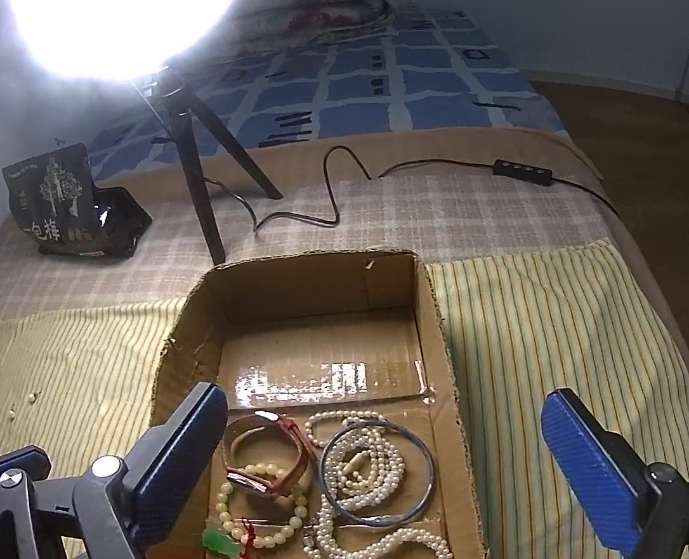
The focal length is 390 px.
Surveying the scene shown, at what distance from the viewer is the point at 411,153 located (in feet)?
1.516

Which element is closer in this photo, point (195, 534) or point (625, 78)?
point (195, 534)

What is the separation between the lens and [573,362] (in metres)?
0.247

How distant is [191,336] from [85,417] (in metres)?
0.154

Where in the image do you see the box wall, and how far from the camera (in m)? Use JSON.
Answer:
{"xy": [169, 372], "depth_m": 0.237}

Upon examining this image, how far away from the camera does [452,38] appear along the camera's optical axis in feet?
2.895

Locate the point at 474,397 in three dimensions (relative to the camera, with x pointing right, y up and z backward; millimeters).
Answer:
(88, -82, -249)

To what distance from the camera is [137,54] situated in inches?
10.48

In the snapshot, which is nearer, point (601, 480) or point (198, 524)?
point (601, 480)

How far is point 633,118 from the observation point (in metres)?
1.131

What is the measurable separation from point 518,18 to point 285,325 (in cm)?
157.2

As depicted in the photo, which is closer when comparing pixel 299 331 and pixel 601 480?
pixel 601 480

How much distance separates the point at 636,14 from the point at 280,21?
147.6 centimetres

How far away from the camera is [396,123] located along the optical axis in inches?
21.83

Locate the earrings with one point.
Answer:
(31, 398)

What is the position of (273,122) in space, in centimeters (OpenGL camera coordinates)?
(-12.5, 26.6, -62.3)

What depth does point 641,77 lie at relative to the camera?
4.053 ft

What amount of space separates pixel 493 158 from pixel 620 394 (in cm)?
31.8

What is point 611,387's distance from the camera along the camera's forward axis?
0.744 feet
